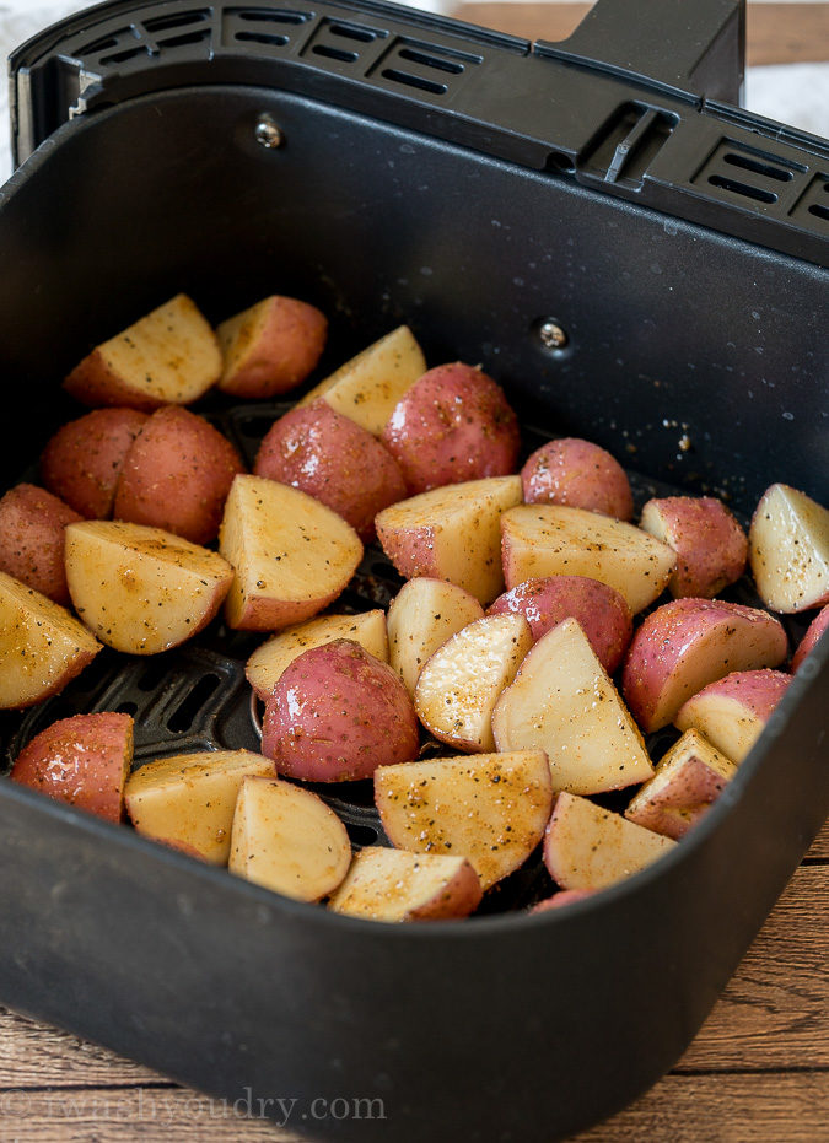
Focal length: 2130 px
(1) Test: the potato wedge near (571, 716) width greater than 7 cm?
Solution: no
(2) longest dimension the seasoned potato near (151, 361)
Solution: 4.8 cm
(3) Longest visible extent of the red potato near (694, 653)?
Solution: 4.5 cm
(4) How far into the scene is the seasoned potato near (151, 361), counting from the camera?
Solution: 66.0 cm
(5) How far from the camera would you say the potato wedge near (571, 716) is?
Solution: 55.7 cm
